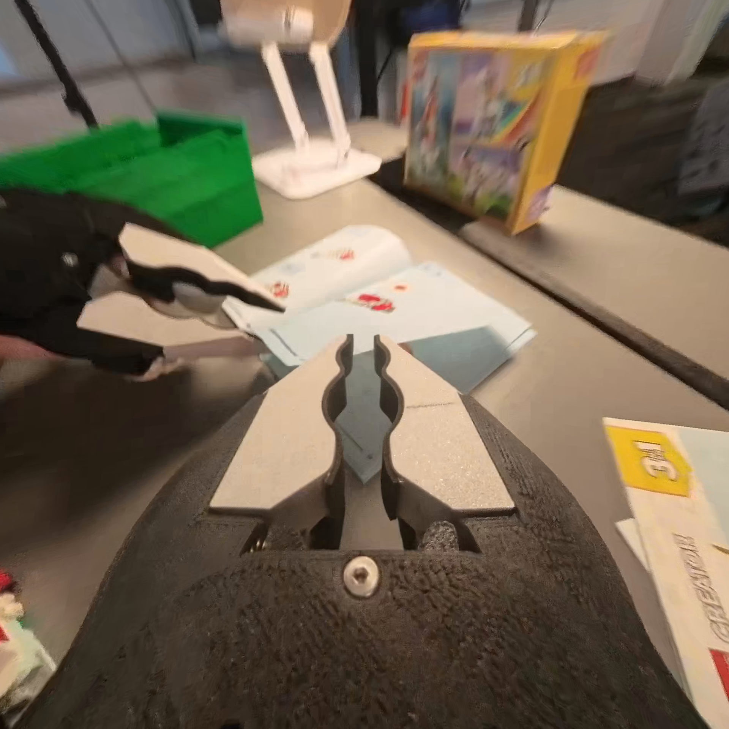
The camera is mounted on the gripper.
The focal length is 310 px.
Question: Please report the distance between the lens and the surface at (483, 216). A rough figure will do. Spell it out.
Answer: thirty-five centimetres

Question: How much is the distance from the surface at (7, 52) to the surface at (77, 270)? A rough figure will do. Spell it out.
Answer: two hundred ninety-one centimetres

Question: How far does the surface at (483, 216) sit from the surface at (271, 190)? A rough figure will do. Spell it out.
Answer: thirty-two centimetres

